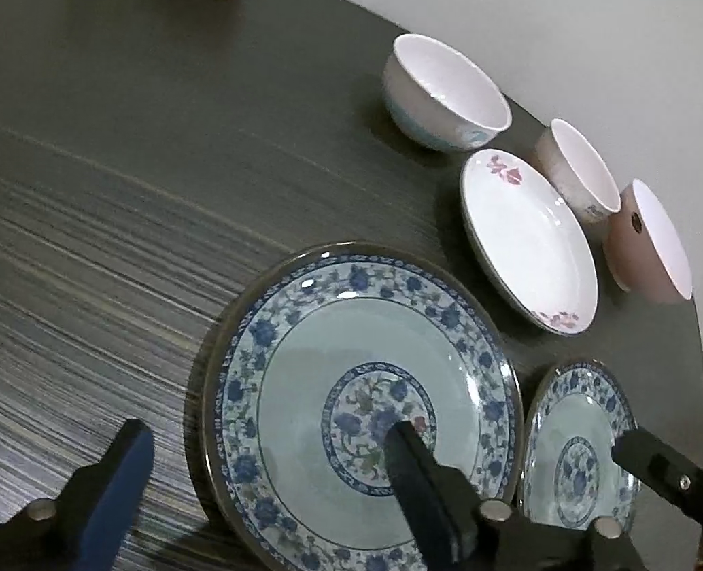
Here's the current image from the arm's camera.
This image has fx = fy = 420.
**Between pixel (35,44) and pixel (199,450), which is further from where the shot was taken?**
pixel (35,44)

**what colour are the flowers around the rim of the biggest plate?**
they're mostly blue.

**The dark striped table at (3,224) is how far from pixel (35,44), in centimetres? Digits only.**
17.9

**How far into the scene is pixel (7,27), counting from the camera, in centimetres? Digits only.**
20.9

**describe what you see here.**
several plates and bowls are set out on a dark, streaky surface next to a pale wall. a big plate with a floral border sits closest, with a smaller matching one beside it, and the bowls are lined up towards the wall. dark gripper fingers poke in along the bottom and right edges.

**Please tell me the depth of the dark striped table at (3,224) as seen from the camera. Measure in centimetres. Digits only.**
15.9

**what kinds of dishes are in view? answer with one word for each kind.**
plates, bowls

